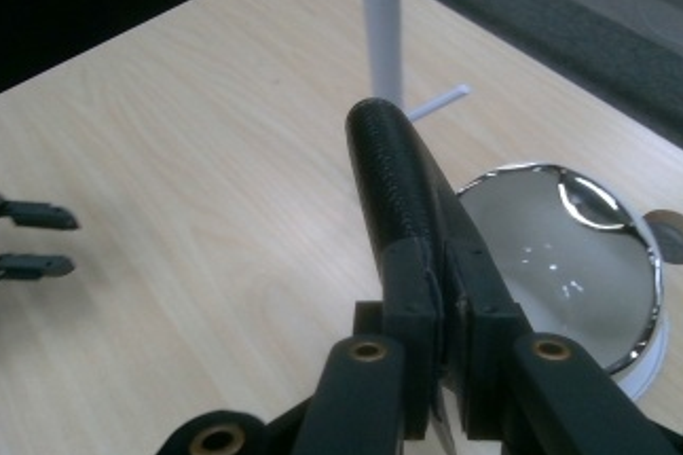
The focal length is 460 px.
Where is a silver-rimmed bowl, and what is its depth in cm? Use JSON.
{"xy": [563, 259], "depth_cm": 23.5}
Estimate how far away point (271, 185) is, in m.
0.390
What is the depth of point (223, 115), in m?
0.432
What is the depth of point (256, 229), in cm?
36.9
